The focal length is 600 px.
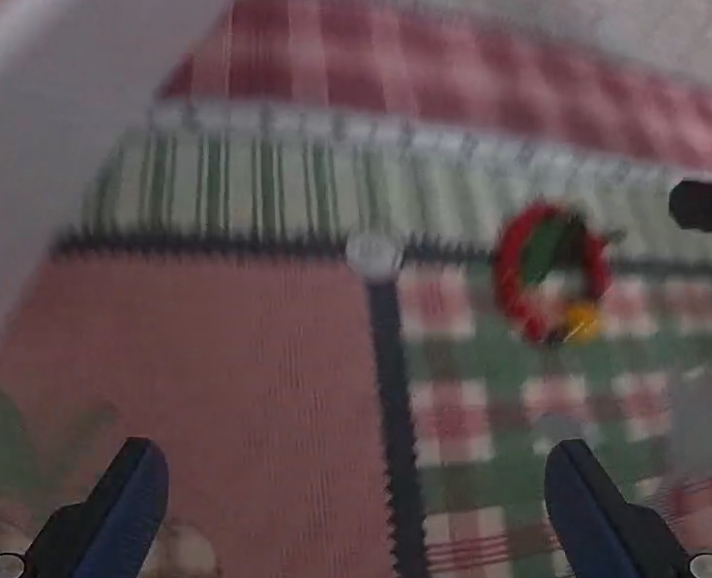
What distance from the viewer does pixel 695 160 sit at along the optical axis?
0.336m

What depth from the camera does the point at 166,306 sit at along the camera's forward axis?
200 mm

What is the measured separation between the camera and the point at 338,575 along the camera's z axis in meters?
0.176

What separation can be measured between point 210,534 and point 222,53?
0.207 meters

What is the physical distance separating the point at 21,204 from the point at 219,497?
0.109 m

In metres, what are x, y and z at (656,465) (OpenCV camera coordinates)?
(0.130, 0.076, 0.227)

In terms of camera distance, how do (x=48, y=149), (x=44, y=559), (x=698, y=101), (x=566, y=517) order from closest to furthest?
(x=44, y=559)
(x=566, y=517)
(x=48, y=149)
(x=698, y=101)

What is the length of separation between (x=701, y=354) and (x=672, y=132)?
16.0 cm

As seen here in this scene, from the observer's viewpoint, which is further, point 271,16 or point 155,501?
point 271,16

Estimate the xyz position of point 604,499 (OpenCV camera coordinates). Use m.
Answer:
(0.041, 0.035, 0.088)

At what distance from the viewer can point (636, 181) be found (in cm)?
30.5

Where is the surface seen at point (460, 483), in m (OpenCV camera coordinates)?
(0.037, 0.069, 0.202)

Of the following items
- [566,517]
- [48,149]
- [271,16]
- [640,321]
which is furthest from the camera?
[271,16]

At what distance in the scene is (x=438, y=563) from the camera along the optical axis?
0.186m

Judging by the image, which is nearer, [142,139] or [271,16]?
[142,139]

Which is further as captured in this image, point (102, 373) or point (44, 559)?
point (102, 373)

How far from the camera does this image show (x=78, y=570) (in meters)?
0.071

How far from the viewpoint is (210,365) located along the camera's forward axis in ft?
0.643

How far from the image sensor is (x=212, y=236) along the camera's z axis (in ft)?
0.713

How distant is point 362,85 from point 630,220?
6.06 inches

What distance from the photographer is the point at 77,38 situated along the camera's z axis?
147mm

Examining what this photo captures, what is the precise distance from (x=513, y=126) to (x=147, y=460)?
25.4cm

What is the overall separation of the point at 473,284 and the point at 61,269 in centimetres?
16.0
